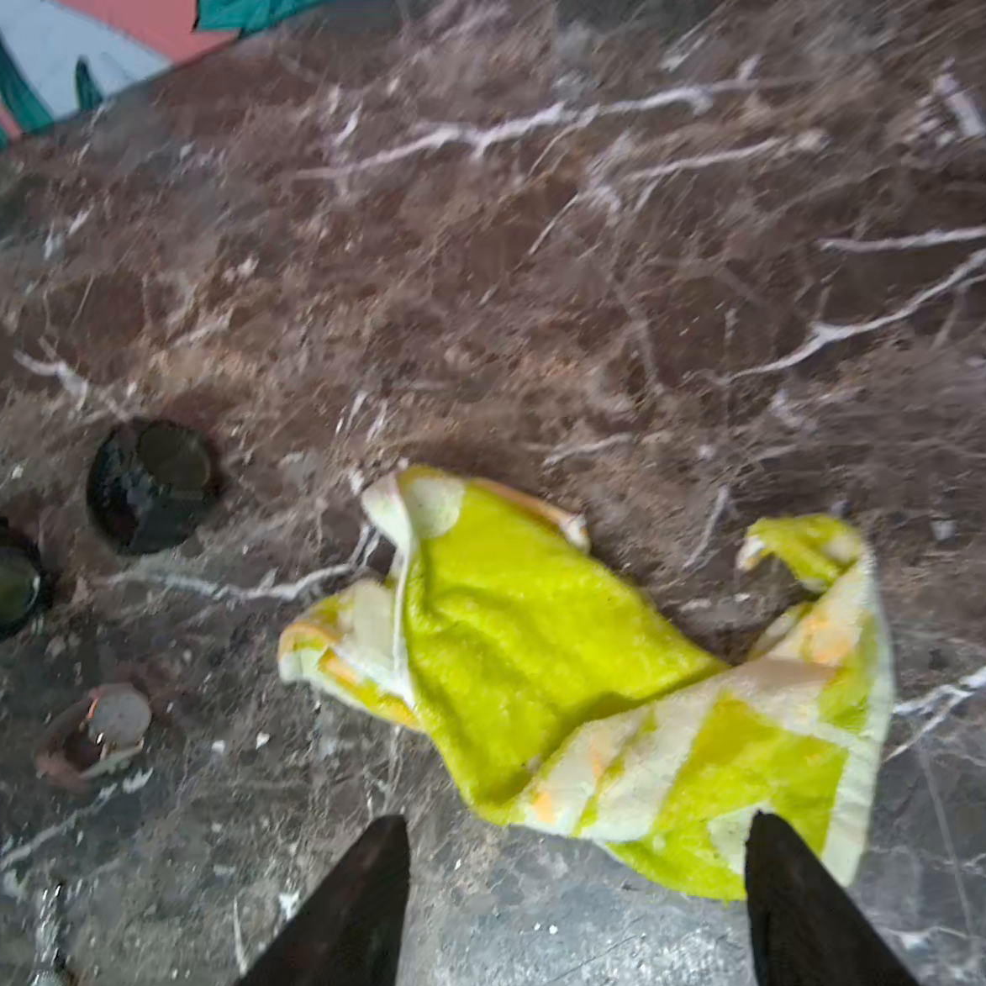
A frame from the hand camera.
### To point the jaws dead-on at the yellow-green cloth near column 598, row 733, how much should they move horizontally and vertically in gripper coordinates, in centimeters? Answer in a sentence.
Go 1.1 centimetres to the right and 10.7 centimetres down.

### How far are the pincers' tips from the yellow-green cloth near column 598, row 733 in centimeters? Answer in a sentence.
The gap is 16.5 centimetres.

